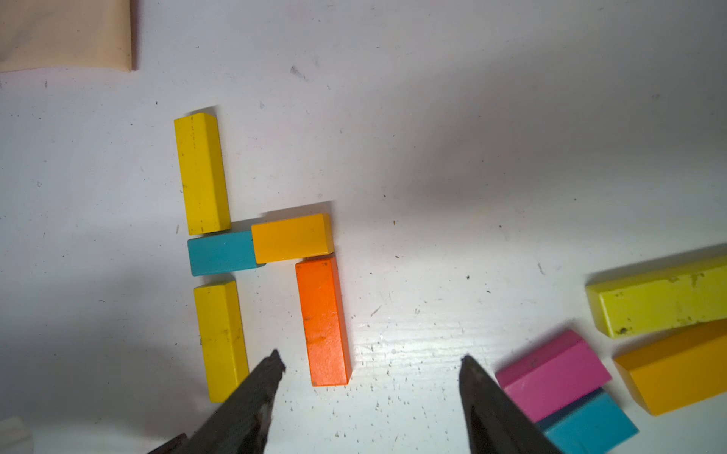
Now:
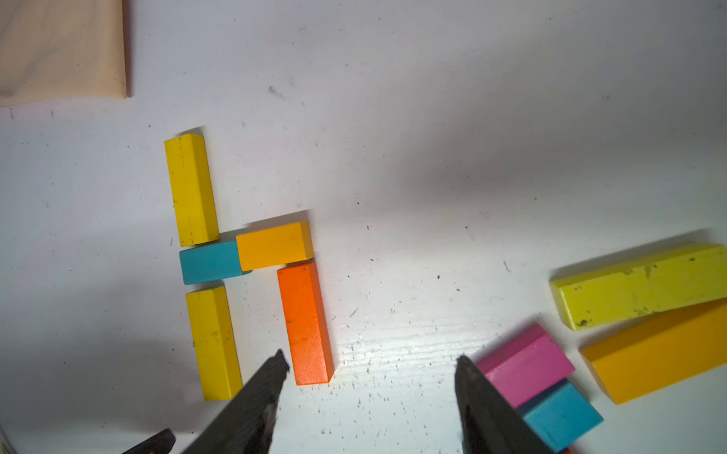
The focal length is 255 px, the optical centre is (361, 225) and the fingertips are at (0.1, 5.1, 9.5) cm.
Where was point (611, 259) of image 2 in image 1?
[654, 265]
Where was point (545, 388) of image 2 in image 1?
[579, 397]
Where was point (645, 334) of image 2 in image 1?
[688, 344]
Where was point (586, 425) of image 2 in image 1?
[620, 436]
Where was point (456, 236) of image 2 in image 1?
[488, 235]
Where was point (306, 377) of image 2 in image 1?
[324, 378]
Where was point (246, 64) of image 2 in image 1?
[267, 40]
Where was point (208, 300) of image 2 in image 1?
[219, 296]
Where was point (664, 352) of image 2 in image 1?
[707, 364]
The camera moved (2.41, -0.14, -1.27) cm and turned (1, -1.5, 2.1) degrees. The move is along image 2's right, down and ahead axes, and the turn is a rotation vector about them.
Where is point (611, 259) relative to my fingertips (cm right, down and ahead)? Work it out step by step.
Match in image 1: (654, 265)
Lens distortion: small
Corrected for the turn = (654, 265) rotated by (-1, 1.5, -2.1) degrees = (672, 260)
Shift in x = 672 - 611 = 61 px
Pixels from centre = 672 - 361 = 311 px
Depth = (focal length * move right - pixels from centre * move ahead) / shift = (255 * 2.41 - 311 * (-1.27)) / 61 = (614.55 - (-394.97)) / 61 = 1009.52 / 61 = 16.5 cm
Right of the camera = (x - centre x) * depth / focal length = (611 - 361) * 16.5 / 255 = 16.2 cm
Down from the camera = (y - centre y) * depth / focal length = (259 - 225) * 16.5 / 255 = 2.2 cm
From the fingertips = (right, down, depth) - fingertips = (16.2, 2.2, 16.5) - (0.1, 5.1, 9.5) = (16.1, -2.9, 7.0) cm
If I closed now, would that point be between the fingertips? no
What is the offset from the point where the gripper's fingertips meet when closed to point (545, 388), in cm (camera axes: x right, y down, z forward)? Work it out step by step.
Match in image 1: (579, 397)
Lens distortion: small
Corrected for the turn = (579, 397) rotated by (-1, 1.5, -2.1) degrees = (600, 399)
Shift in x = 600 - 545 = 55 px
Pixels from centre = 600 - 361 = 239 px
Depth = (focal length * move right - pixels from centre * move ahead) / shift = (255 * 2.41 - 239 * (-1.27)) / 55 = (614.55 - (-303.53)) / 55 = 918.08 / 55 = 16.7 cm
Right of the camera ~ 12.1 cm
Down from the camera ~ 10.0 cm
From the fingertips = (right, down, depth) - fingertips = (12.1, 10.0, 16.7) - (0.1, 5.1, 9.5) = (12.0, 4.9, 7.2) cm
If I closed now, would that point be between the fingertips? no
